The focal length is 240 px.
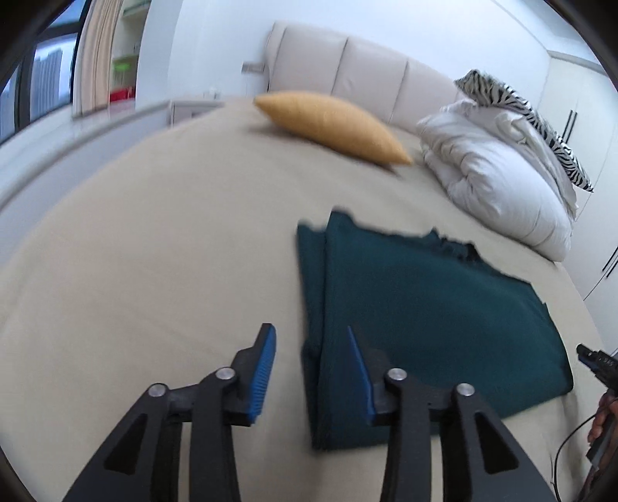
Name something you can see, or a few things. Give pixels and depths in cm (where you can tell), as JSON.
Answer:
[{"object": "padded headboard", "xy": [367, 73], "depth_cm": 117.7}, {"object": "yellow cushion", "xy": [331, 126], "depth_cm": 48.6}, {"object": "dark green garment", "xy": [425, 309], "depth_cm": 22.1}, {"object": "beige bed sheet", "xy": [154, 270], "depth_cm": 17.9}, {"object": "zebra-print pillow", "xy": [529, 112]}, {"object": "white duvet", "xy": [498, 178], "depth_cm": 41.2}]

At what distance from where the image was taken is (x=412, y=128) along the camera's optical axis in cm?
133.7

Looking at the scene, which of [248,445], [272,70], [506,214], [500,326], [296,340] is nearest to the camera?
[248,445]

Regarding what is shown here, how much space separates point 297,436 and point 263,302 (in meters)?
0.108

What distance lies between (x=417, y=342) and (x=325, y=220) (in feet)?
0.600

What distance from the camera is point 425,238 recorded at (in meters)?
0.327

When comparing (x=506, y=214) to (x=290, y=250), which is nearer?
(x=290, y=250)

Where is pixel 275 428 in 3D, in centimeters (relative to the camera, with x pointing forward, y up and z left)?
(12.3, -10.2, 2.2)

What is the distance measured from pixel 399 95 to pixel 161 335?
1760 mm

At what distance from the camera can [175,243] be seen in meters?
0.207

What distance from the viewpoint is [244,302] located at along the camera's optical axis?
18.5 centimetres

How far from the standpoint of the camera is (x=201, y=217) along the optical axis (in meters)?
0.244

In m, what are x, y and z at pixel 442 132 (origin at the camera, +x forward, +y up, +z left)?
(0.576, 0.420, -0.417)

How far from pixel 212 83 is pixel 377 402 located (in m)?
2.134

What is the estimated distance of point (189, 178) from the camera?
298 mm

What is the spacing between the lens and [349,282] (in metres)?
0.217

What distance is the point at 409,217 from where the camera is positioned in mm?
379

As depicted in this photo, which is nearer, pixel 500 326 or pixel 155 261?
pixel 155 261
